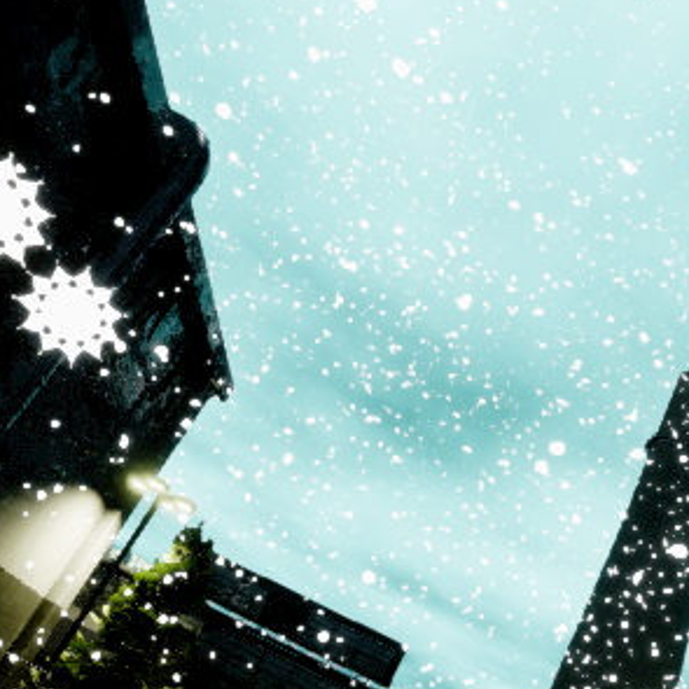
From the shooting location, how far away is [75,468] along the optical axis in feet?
79.4

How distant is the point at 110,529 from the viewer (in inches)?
1058

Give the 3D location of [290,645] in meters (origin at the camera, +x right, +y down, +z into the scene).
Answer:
(-2.14, 11.91, 27.96)

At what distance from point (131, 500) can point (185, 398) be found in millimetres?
4489

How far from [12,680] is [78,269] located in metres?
14.8

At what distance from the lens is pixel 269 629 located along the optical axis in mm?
30881

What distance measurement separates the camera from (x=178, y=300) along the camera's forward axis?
26.2 metres

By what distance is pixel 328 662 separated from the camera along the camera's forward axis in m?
28.8

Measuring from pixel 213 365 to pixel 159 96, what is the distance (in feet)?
37.1

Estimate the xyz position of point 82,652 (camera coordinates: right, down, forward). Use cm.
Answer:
(-830, 985, 2301)

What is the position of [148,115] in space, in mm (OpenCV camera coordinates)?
(-4558, -5147, 19693)

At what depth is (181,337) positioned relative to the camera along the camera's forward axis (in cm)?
2771

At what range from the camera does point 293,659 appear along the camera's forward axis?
27373 millimetres

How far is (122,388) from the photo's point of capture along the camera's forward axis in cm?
2545

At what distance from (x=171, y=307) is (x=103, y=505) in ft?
24.6

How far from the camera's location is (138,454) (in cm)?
2797
